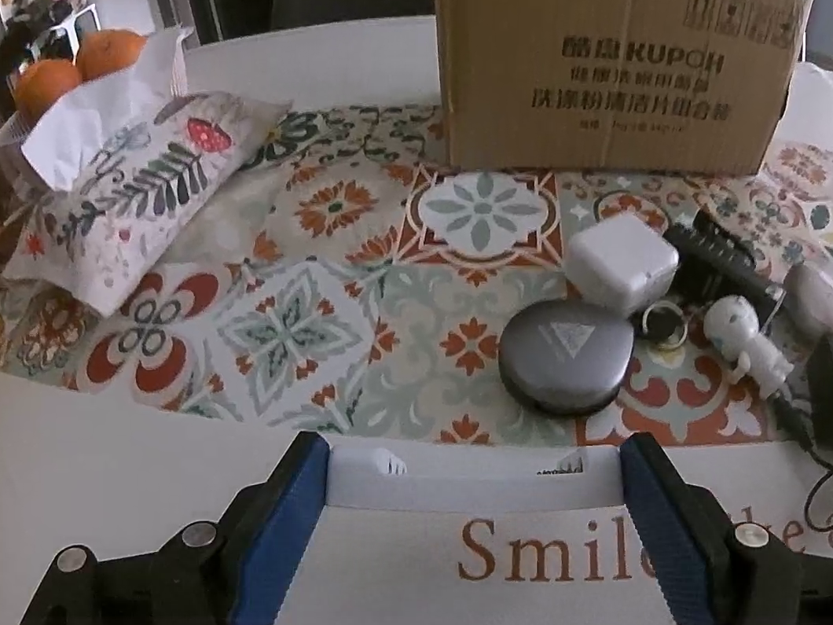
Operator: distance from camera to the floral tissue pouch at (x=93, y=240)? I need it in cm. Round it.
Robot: 21
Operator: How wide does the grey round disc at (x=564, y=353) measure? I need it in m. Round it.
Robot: 0.05
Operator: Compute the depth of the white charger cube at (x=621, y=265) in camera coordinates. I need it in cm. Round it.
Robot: 22
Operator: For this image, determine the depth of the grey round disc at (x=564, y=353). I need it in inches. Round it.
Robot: 7
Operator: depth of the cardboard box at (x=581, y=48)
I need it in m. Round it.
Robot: 0.24
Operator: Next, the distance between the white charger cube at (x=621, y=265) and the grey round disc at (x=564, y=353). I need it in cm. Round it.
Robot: 6
